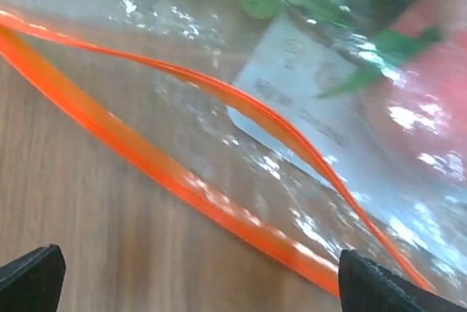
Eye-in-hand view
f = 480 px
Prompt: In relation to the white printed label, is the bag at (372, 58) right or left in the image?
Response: left

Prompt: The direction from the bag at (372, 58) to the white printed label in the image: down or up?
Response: down

